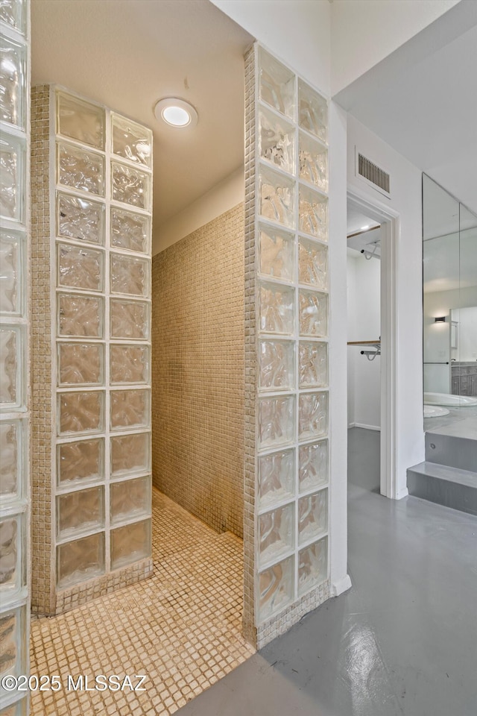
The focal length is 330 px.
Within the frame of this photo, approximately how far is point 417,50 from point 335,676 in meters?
2.24

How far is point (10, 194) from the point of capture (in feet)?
2.59

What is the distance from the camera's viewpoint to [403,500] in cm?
248

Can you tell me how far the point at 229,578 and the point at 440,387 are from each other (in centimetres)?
239

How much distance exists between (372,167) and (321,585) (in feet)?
8.01

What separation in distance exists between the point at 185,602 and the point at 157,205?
2.56 m

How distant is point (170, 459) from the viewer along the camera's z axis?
9.22 ft

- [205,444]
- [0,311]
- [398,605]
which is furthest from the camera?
[205,444]

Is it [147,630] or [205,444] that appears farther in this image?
[205,444]

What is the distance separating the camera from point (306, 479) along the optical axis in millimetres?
1418

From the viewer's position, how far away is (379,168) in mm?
2268

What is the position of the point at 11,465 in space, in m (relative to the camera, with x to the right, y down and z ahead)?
(-0.53, 0.25, 0.79)

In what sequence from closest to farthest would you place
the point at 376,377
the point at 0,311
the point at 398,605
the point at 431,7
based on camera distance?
1. the point at 0,311
2. the point at 431,7
3. the point at 398,605
4. the point at 376,377

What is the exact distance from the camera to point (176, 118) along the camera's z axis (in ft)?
5.37

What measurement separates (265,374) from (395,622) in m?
1.14

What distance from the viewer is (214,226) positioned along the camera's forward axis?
2305 mm

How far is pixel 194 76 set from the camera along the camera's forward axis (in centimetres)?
138

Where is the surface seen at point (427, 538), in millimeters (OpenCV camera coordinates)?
(1121, 1073, 1979)

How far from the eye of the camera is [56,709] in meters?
1.03

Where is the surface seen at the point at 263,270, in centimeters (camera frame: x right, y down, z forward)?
(9, -33, 126)

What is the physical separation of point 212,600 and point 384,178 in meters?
2.72

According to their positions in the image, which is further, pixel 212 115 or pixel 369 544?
pixel 369 544

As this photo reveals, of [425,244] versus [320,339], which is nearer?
[320,339]
